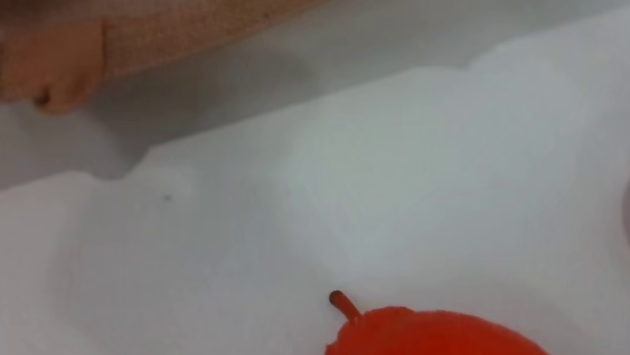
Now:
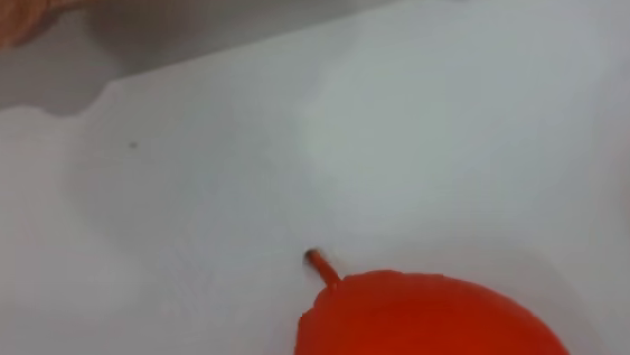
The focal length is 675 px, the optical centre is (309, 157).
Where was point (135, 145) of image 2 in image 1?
[175, 201]
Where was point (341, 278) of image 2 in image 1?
[362, 313]
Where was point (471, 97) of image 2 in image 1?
[473, 153]
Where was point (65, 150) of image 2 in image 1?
[112, 208]
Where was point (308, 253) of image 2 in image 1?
[331, 295]
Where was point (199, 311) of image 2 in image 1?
[237, 351]
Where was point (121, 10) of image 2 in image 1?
[159, 83]
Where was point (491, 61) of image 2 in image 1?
[490, 120]
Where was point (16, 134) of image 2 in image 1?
[68, 195]
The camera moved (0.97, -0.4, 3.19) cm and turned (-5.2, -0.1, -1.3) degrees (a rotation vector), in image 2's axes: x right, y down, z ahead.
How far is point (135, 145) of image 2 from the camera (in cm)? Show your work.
In image 1: (175, 201)
Lens distortion: small
Without the rotation = (175, 201) rotated by (5.2, 0.1, 1.3) degrees = (176, 137)
Disparity in x = 176 - 135 = 41 px
Pixels from centre = 176 - 309 = -133 px
Depth = (focal length · move right - pixels from centre · move ahead) / disparity = (675 · 0.97 - (-133) · 3.19) / 41 = (654.75 - (-424.27)) / 41 = 1079.02 / 41 = 26.3 cm
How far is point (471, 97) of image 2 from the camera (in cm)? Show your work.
In image 1: (473, 153)
Lens distortion: small
Without the rotation = (473, 153) rotated by (5.2, 0.1, 1.3) degrees = (476, 95)
Disparity in x = 476 - 471 = 5 px, too small to triangulate
Depth by eye ≈ 26.9 cm
